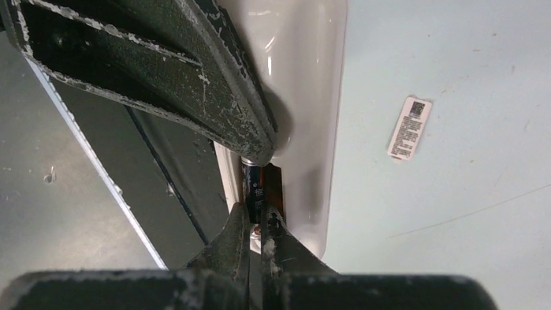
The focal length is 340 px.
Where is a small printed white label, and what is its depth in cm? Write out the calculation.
Position in the image: (416, 108)
Edges: (397, 159), (420, 100)
Size in pixels = √((420 − 397)² + (159 − 100)²) = 63 px
Physical size ≈ 5.7 cm
Distance from the camera = focal length × physical size / size in pixels = 340 × 5.7 / 63 = 30.8 cm
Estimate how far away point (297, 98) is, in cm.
9.6
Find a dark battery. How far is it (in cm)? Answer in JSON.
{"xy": [254, 195], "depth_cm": 13.2}
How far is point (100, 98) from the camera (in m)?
0.34
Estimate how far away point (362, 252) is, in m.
0.37
